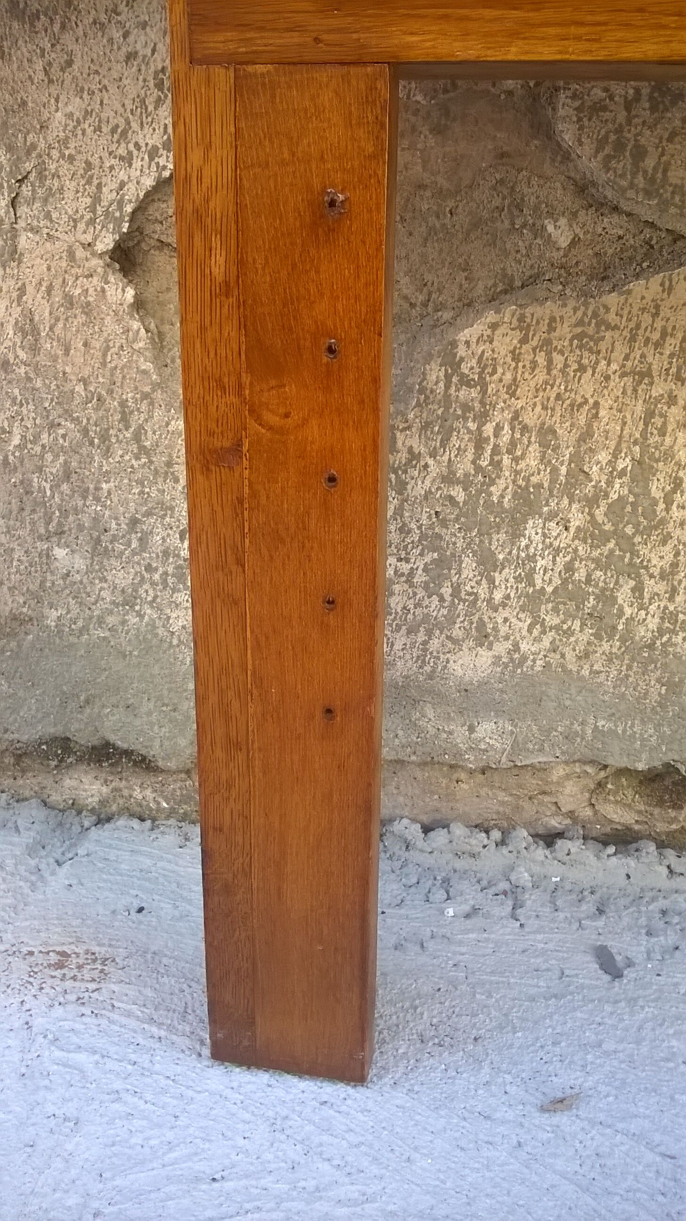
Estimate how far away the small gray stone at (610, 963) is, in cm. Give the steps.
Endpoints: (597, 945), (618, 978)
Actual size ≈ 2.4 cm
Size in the image = sqrt((618 - 597)^2 + (978 - 945)^2) = 39 px
Focal length ≈ 1070 px
Depth = focal length * actual size / size in the image = 1070 * 2.4 / 39 = 65.8 cm
